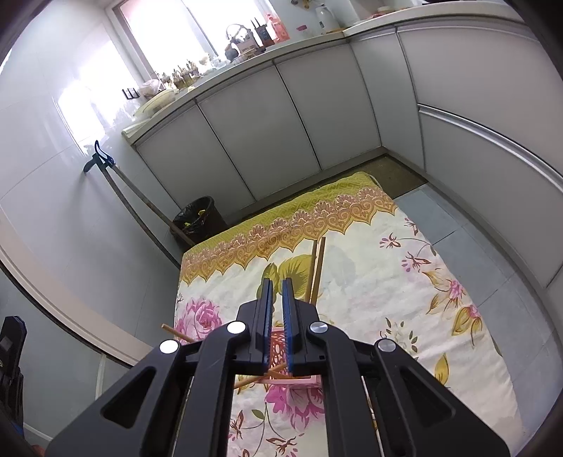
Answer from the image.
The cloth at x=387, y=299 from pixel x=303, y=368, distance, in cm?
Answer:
31.0
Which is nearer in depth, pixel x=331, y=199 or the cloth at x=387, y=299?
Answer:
cloth at x=387, y=299
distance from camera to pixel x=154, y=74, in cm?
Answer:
112.6
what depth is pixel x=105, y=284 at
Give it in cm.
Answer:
49.3
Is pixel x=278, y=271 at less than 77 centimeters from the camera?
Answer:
yes
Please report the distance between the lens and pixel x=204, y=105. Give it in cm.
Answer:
83.9
